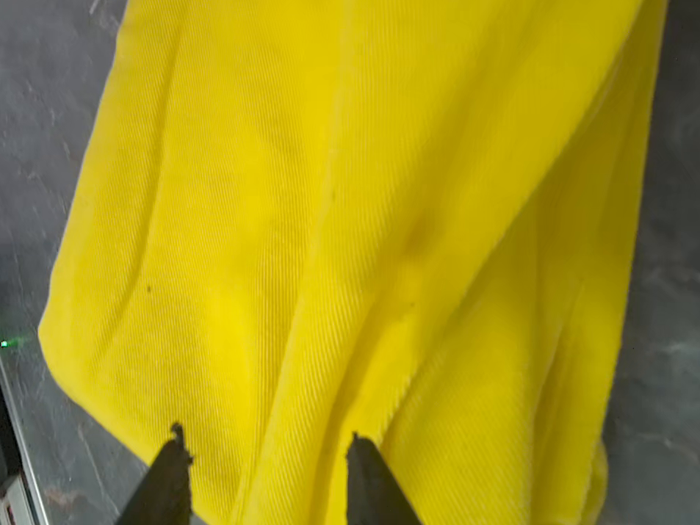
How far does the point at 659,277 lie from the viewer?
15.6 centimetres

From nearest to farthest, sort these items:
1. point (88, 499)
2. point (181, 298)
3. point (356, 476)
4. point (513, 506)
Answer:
1. point (356, 476)
2. point (513, 506)
3. point (181, 298)
4. point (88, 499)

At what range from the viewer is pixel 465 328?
0.471ft

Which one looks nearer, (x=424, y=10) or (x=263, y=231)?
(x=424, y=10)

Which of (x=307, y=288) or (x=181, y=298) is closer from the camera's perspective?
(x=307, y=288)

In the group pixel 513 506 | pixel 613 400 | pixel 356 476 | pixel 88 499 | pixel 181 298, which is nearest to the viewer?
pixel 356 476

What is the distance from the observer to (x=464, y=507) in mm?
141

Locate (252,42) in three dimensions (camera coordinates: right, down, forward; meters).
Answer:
(-0.040, -0.083, 0.187)

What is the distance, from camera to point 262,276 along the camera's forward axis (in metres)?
0.169

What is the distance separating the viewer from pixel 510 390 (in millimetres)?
141

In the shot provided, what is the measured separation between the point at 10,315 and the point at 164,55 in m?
0.228

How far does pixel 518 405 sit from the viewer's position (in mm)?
141

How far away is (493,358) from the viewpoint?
142 millimetres

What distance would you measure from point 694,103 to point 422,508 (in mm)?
124

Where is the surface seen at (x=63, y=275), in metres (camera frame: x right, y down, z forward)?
(-0.132, 0.006, 0.210)

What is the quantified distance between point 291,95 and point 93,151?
0.358 ft

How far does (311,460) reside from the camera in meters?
0.147

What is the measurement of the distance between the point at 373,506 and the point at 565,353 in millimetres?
83

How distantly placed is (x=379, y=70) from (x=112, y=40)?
198mm

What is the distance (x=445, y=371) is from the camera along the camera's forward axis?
0.472 ft

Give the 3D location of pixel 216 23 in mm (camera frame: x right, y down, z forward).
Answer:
(-57, -95, 195)

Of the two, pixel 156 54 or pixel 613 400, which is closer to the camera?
pixel 613 400

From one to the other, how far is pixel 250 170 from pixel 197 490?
0.364 ft
